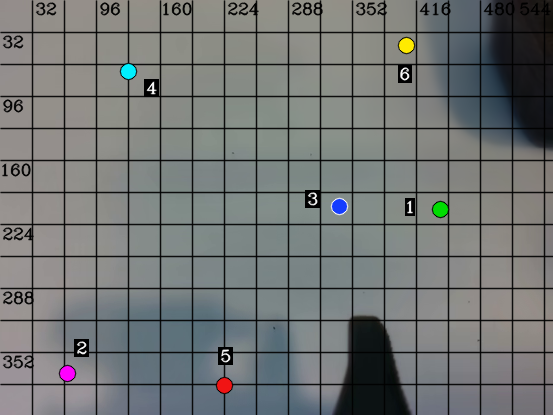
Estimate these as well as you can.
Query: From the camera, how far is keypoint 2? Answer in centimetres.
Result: 27.8
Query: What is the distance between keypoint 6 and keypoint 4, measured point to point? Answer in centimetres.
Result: 26.0
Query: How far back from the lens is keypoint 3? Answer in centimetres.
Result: 34.0
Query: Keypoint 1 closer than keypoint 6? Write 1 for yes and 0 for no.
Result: 1
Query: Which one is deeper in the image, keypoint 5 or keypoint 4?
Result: keypoint 4
